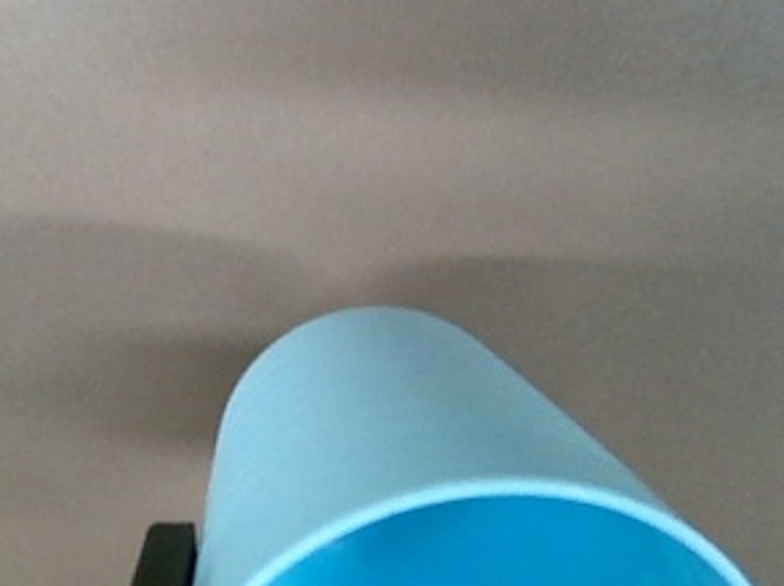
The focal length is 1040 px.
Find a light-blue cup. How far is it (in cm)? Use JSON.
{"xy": [422, 555], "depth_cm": 20.5}
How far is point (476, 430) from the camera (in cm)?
13.3
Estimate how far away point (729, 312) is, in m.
0.24
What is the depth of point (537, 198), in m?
0.23
